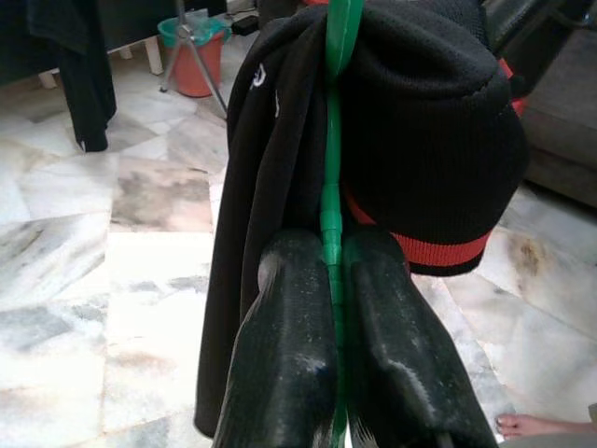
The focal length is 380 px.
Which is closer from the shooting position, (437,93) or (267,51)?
(437,93)

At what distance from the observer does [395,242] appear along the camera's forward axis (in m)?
0.086

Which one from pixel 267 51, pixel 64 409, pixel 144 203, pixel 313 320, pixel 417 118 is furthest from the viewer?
pixel 144 203

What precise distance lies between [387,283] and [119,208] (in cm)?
120.6

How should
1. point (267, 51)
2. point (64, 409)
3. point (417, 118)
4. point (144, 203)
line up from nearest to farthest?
1. point (417, 118)
2. point (267, 51)
3. point (64, 409)
4. point (144, 203)

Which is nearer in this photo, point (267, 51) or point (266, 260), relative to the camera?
point (266, 260)

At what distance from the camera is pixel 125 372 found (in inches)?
32.85

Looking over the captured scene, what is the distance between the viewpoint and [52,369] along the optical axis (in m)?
0.827

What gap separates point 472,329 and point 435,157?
102.4cm

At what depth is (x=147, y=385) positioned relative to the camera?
0.823 m

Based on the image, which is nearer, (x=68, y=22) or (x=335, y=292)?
(x=335, y=292)

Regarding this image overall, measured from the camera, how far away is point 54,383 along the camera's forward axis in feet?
2.657

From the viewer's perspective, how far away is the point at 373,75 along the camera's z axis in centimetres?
8.2

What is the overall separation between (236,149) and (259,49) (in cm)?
3.3

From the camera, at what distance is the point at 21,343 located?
85.6 cm

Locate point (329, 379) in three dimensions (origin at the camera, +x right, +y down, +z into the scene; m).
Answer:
(0.004, 0.023, 0.056)

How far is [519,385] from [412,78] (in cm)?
103.6

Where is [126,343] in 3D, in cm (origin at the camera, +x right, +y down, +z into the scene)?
(-41.5, 28.1, 87.6)

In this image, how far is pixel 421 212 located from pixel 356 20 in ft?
0.164

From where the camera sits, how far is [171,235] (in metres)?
1.084

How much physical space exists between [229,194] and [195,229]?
3.353ft

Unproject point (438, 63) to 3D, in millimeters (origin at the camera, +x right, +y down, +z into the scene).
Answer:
(28, -33, 76)

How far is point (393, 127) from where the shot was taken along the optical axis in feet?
0.283
